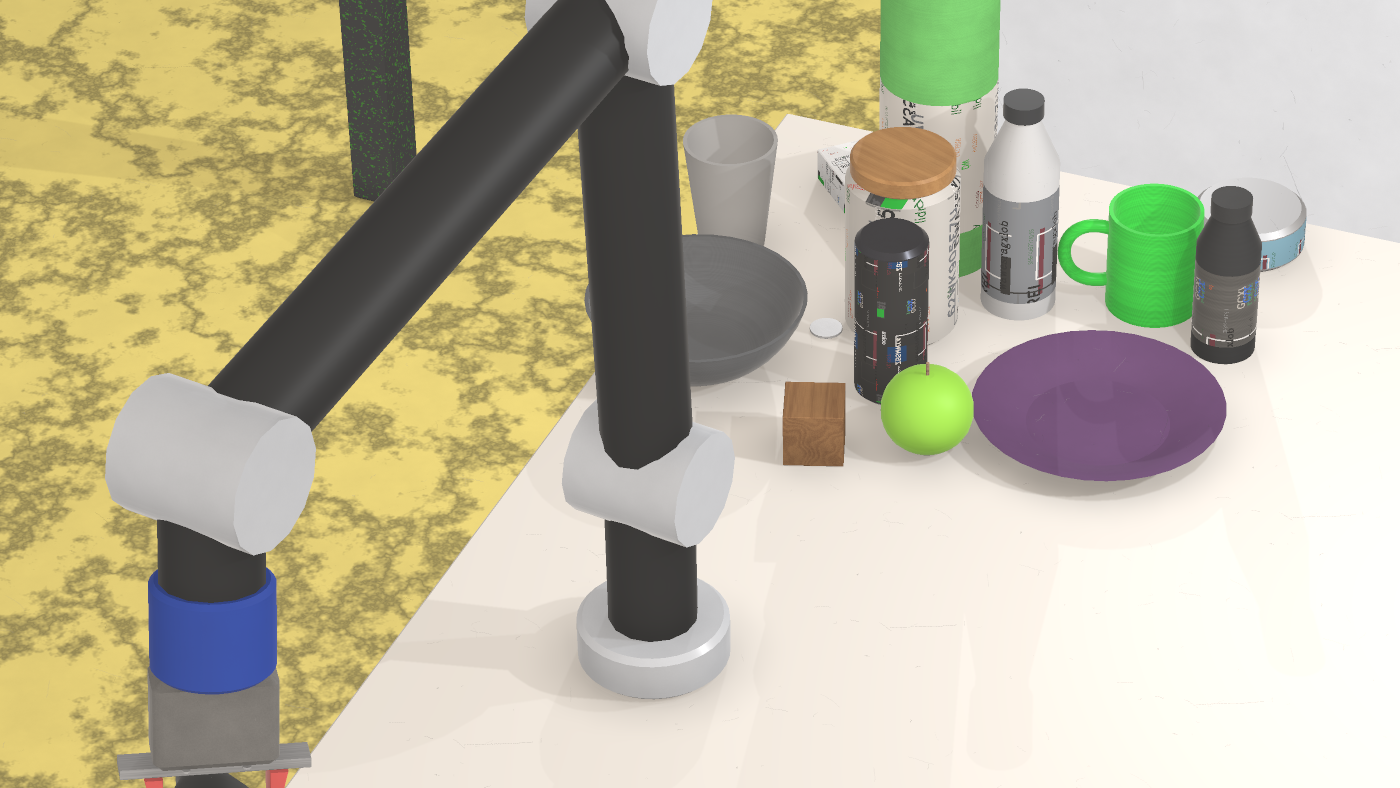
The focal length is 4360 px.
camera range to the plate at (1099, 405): 3.15 metres.
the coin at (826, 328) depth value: 3.24 metres.
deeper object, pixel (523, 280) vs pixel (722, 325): Pixel (523, 280).
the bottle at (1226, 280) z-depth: 3.15 metres.
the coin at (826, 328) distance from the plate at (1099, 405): 0.22 metres.
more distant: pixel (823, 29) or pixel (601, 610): Pixel (823, 29).
